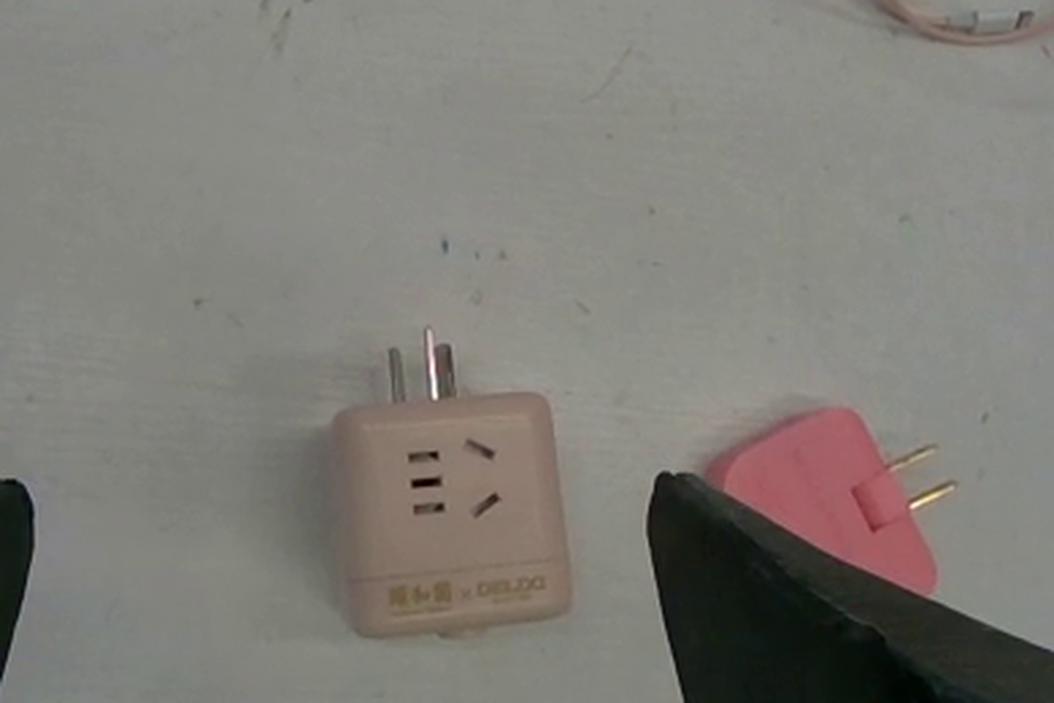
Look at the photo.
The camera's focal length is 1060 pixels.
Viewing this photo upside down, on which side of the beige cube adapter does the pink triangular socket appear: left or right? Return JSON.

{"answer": "left"}

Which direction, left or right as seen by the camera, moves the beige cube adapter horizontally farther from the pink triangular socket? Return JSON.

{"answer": "left"}

